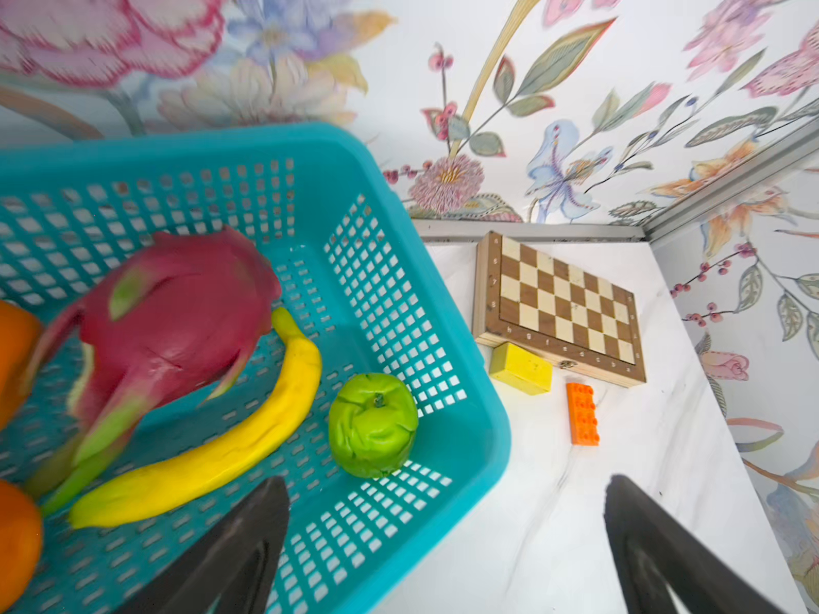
1. Should someone behind the camera, looking the same way, grab the teal basket at pixel column 58, row 211 with their right or left hand to avoid reaching across their body?
left
2. If the gripper's shell got scuffed by the yellow banana, which side, left or right in the camera's view, would the scuff most likely be on?
left
3. If the gripper were lined up over the green fruit at pixel column 375, row 410 but meant to reach the yellow banana, which way should it shift in the image, left or right?
left
4. A box must be placed so both the yellow block at pixel column 519, row 368 and the green fruit at pixel column 375, row 410 are to its right in the image. Which one should it sit just beside, the yellow block at pixel column 519, row 368 or the green fruit at pixel column 375, row 410?
the green fruit
5. A curtain is lowered over the photo from its top edge. Which of the yellow banana or the yellow block at pixel column 519, row 368 gets covered first?
the yellow block
6. To get the teal basket at pixel column 58, row 211 more centred, should the arm rotate the camera a bit right?
no
